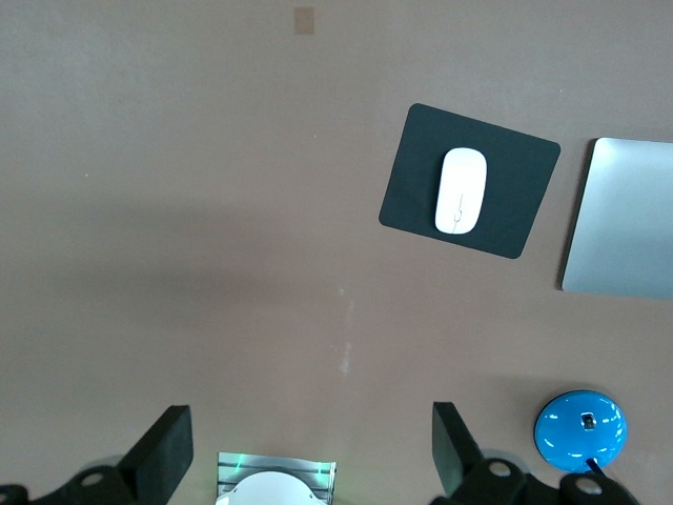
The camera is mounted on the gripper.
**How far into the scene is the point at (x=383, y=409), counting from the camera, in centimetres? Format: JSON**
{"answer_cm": 64.1}

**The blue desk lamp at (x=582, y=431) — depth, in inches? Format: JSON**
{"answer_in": 24.4}

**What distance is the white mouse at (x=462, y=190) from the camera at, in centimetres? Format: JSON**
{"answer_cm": 52.5}

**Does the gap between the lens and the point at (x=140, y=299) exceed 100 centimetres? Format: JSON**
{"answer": false}

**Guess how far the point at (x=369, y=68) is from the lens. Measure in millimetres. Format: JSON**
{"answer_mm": 506}

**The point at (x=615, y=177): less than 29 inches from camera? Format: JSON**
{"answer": true}

